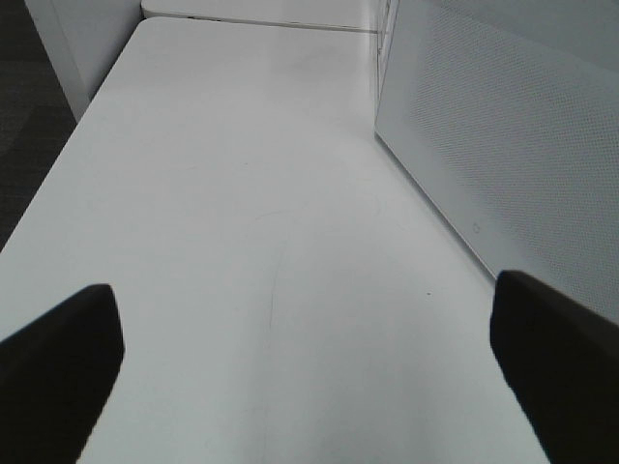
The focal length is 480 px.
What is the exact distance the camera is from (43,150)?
4.902 ft

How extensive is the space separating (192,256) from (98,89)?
0.314 metres

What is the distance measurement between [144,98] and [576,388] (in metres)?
0.584

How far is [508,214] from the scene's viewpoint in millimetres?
381

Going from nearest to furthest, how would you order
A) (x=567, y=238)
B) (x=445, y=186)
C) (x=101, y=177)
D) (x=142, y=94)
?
(x=567, y=238) < (x=445, y=186) < (x=101, y=177) < (x=142, y=94)

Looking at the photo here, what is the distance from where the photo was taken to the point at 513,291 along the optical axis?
11.1 cm

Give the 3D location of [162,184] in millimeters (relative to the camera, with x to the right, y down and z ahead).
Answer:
(-150, -28, 493)

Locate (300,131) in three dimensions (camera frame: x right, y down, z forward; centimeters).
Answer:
(-0.9, -9.2, 55.7)

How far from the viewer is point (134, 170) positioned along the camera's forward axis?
50.5 cm

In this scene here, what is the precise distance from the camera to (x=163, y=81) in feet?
2.011

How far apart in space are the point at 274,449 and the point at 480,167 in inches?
10.55

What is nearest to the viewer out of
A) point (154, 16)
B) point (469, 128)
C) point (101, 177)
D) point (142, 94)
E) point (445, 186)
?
point (469, 128)

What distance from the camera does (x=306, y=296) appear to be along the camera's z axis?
1.352ft

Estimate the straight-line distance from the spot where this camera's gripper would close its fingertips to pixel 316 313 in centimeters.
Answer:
28.6

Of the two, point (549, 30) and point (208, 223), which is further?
point (208, 223)

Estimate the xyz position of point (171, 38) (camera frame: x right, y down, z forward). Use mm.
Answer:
(-193, -245, 682)

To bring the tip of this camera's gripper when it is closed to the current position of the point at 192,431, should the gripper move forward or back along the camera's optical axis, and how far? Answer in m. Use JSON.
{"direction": "forward", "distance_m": 0.216}

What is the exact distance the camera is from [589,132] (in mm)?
293

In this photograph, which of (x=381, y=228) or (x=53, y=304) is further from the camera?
(x=381, y=228)

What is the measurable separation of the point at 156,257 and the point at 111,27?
1.220 ft

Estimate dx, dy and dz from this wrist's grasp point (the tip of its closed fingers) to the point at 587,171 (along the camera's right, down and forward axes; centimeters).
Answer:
(17.5, -5.6, 18.0)

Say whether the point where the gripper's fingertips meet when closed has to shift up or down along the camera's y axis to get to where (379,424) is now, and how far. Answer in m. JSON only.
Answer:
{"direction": "down", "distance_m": 0.122}

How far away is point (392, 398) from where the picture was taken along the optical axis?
1.170 feet

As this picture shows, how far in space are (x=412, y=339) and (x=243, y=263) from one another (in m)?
0.160

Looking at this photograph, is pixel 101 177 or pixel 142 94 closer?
pixel 101 177

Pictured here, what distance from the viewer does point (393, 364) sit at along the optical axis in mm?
374

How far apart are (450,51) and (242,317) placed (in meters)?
0.276
